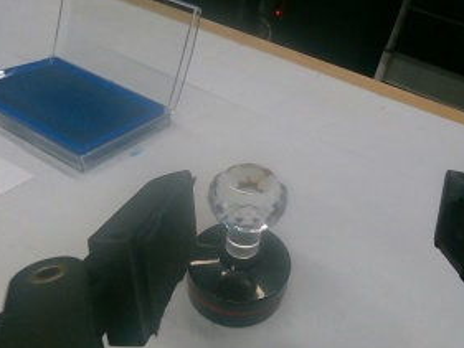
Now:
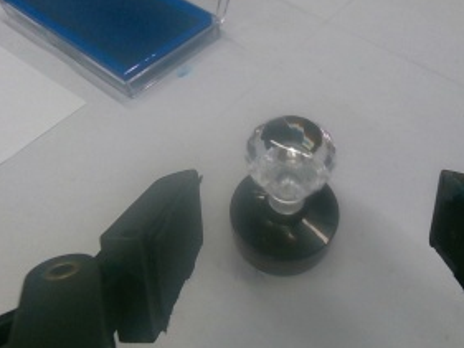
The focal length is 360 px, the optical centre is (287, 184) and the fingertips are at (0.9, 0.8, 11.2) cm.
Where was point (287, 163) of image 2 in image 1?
[247, 200]
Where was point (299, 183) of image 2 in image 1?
[258, 214]
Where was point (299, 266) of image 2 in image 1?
[256, 315]
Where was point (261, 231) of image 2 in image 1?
[218, 278]
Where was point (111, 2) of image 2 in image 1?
[68, 94]
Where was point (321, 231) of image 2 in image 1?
[275, 277]
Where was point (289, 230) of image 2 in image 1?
[245, 275]
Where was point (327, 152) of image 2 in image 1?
[281, 191]
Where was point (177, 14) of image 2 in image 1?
[132, 104]
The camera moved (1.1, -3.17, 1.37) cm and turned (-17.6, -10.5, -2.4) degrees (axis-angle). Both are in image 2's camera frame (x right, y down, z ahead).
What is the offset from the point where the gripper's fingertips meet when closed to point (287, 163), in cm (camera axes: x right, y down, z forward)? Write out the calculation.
Same point in image 1: (247, 200)
Lens distortion: small
Without the rotation = (247, 200) rotated by (17.6, 10.5, 2.4) degrees = (315, 87)
Parallax in y = 87 - 163 = -76 px
Pixels from centre = 87 - 184 = -97 px
Depth = (focal length · move down - pixels from centre · move ahead) / parallax = (360 · (-3.17) - (-97) · 1.37) / (-76) = (-1141.2 - (-132.89)) / (-76) = -1008.31 / (-76) = 13.3 cm
Right of the camera = (x - centre x) · depth / focal length = (287 - 287) · 13.3 / 360 = 0.0 cm
Down from the camera = (y - centre y) · depth / focal length = (163 - 184) · 13.3 / 360 = -0.8 cm
From the fingertips = (right, down, depth) - fingertips = (0.0, -0.8, 13.3) - (0.9, 0.8, 11.2) = (-0.9, -1.6, 2.1) cm
Between the fingers? no
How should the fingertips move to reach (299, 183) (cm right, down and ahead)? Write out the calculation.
Same point in image 1: (258, 214)
Lens distortion: small
Without the rotation = (258, 214) rotated by (17.6, 10.5, 2.4) degrees = (326, 102)
Parallax in y = 102 - 183 = -81 px
Pixels from centre = 102 - 184 = -82 px
Depth = (focal length · move down - pixels from centre · move ahead) / parallax = (360 · (-3.17) - (-82) · 1.37) / (-81) = (-1141.2 - (-112.34)) / (-81) = -1028.86 / (-81) = 12.7 cm
Right of the camera = (x - centre x) · depth / focal length = (299 - 287) · 12.7 / 360 = 0.4 cm
Down from the camera = (y - centre y) · depth / focal length = (183 - 184) · 12.7 / 360 = 0.0 cm
From the fingertips = (right, down, depth) - fingertips = (0.4, 0.0, 12.7) - (0.9, 0.8, 11.2) = (-0.5, -0.8, 1.5) cm
Between the fingers? no
